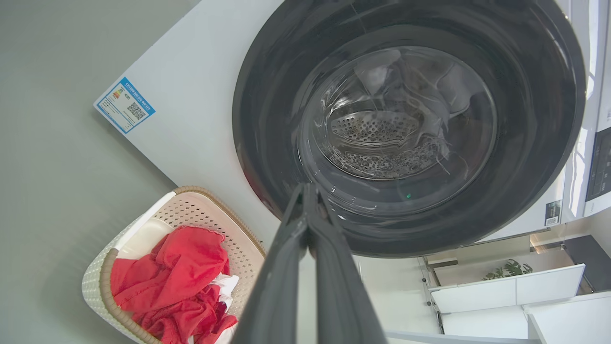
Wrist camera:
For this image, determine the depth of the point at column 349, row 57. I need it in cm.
29.9cm
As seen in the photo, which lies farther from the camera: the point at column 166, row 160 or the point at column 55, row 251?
The point at column 166, row 160
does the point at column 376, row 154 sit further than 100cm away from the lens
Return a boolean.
False
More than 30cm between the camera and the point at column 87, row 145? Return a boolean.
True
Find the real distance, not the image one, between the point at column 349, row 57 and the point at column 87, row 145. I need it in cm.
48.6cm
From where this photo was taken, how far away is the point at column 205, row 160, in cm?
44.0cm
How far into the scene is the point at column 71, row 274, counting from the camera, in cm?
34.4cm
